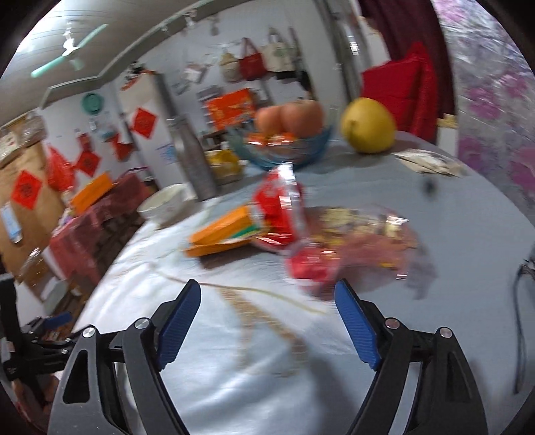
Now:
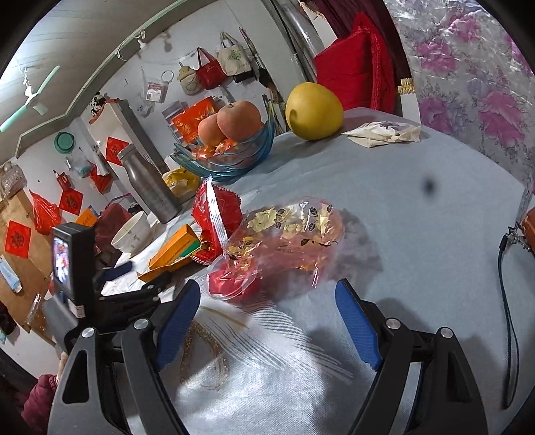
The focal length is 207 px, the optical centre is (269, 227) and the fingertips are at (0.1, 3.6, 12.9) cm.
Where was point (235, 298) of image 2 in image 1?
[316, 285]
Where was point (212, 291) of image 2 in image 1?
[296, 275]
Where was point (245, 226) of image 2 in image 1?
[317, 219]
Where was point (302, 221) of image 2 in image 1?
[372, 224]
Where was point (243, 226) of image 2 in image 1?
[316, 218]
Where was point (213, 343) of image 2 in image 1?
[283, 328]
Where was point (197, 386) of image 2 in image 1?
[260, 372]
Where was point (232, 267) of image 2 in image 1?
[315, 254]
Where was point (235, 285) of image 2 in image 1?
[320, 272]
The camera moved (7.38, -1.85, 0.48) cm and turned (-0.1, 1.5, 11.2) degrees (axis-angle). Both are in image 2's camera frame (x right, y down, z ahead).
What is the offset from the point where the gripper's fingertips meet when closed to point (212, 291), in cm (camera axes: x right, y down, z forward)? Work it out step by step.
Same point in image 1: (296, 275)
Lens distortion: small
With the camera's turn undone = (296, 275) rotated by (0.1, -1.5, -11.2) degrees = (299, 269)
Shift in x = 299 - 212 = 87 px
Pixels from centre = 299 - 269 = 30 px
Depth = (focal length * move right - pixels from centre * move ahead) / shift = (207 * 7.38 - 30 * 0.48) / 87 = (1527.66 - 14.4) / 87 = 1513.26 / 87 = 17.4 cm
Right of the camera ≈ -5.1 cm
Down from the camera ≈ 5.7 cm
Offset = (right, down, depth) - fingertips = (-5.1, 5.7, 17.4) - (0.1, 3.6, 12.9) = (-5.2, 2.1, 4.5) cm
Would the fingertips close on that exact spot? no
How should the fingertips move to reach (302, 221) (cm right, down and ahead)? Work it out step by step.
Same point in image 1: (372, 224)
Lens distortion: too large to triangulate
Depth ≈ 19.7 cm
Right of the camera = (x - centre x) * depth / focal length = (302 - 269) * 19.7 / 207 = 3.1 cm
Down from the camera = (y - centre y) * depth / focal length = (221 - 227) * 19.7 / 207 = -0.6 cm
Offset = (right, down, depth) - fingertips = (3.1, -0.6, 19.7) - (0.1, 3.6, 12.9) = (3.0, -4.2, 6.8) cm
Would the fingertips close on that exact spot? no
